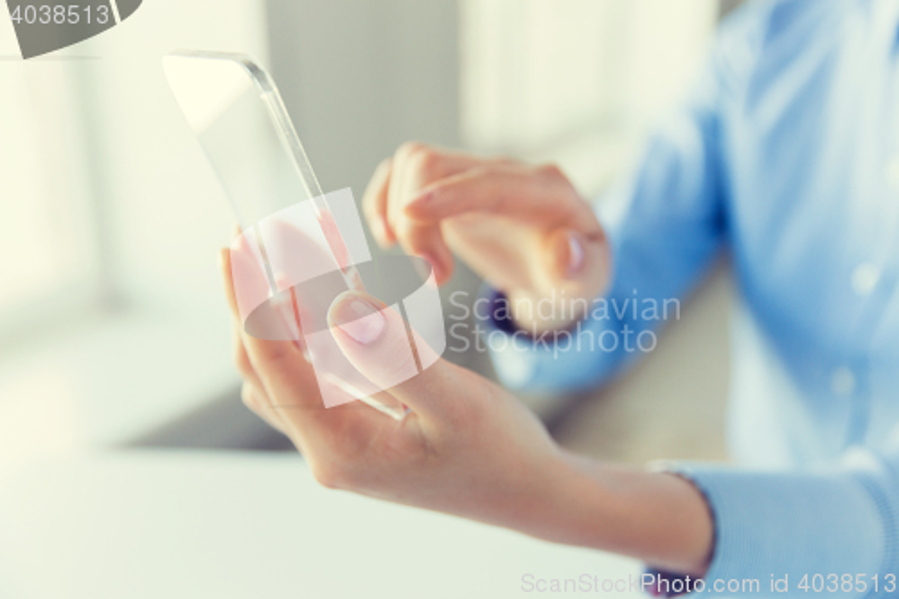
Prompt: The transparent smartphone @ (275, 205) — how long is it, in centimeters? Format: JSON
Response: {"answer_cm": 13.0}

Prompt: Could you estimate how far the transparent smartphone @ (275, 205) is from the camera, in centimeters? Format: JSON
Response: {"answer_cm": 33.2}

